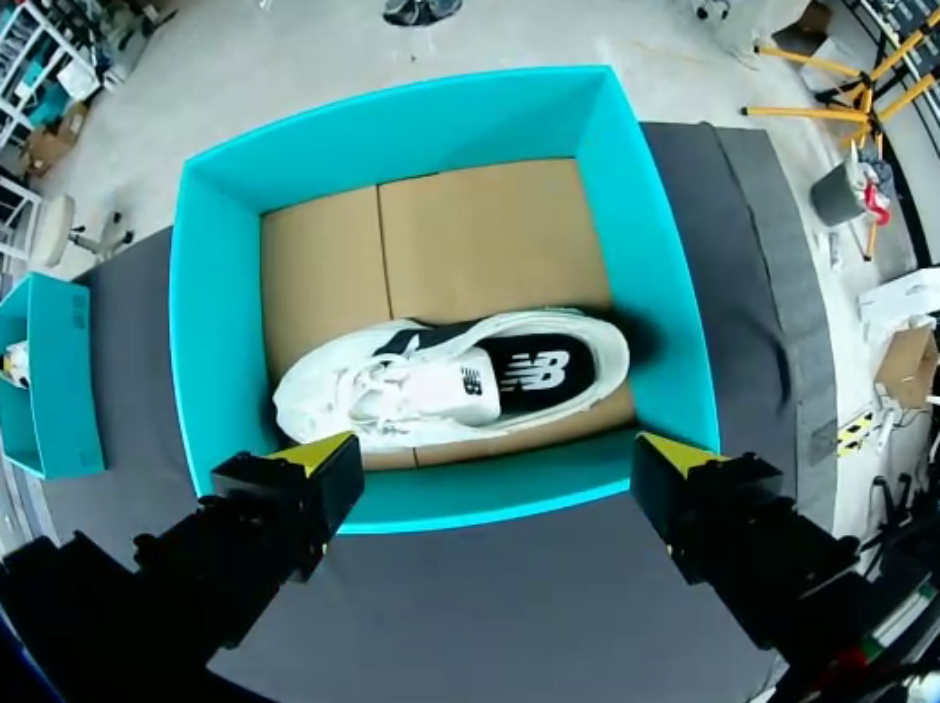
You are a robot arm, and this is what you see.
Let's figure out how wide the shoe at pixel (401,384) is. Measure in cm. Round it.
8 cm
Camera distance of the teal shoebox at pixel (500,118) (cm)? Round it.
29 cm
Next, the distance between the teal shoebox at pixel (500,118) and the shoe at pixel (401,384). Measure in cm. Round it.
23 cm
